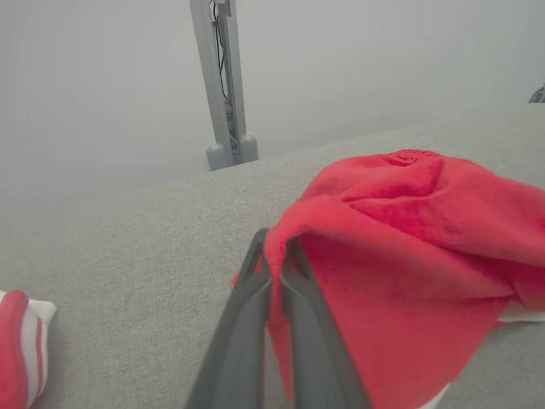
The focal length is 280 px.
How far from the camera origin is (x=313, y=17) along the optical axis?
0.501m

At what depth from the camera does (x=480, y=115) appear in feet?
1.501

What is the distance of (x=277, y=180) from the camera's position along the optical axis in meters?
0.321

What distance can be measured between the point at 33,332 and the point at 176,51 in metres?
0.439

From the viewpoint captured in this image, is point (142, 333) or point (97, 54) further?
point (97, 54)

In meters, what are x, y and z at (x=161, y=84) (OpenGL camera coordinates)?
(-0.193, 0.208, -0.486)

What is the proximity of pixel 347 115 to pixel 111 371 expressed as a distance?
2.144ft

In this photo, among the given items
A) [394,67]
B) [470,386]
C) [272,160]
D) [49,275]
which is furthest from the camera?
[394,67]

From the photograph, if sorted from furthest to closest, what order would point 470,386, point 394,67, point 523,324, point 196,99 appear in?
point 394,67
point 196,99
point 523,324
point 470,386

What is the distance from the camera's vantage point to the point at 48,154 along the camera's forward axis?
49.4cm

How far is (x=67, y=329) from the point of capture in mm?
197

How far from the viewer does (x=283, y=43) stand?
1.694 feet

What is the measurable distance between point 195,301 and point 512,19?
906mm

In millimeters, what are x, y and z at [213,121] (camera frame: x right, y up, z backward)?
(-120, 167, -568)

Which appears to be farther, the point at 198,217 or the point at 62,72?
the point at 62,72

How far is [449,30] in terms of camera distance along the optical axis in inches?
23.38

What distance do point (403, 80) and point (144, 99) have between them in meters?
0.570

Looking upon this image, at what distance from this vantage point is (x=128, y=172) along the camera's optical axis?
0.575 metres

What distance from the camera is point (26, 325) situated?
170mm

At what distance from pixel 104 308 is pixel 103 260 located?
5.0 cm

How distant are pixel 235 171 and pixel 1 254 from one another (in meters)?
0.241

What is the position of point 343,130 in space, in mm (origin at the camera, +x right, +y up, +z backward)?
(178, 186, -700)

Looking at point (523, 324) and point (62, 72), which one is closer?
point (523, 324)
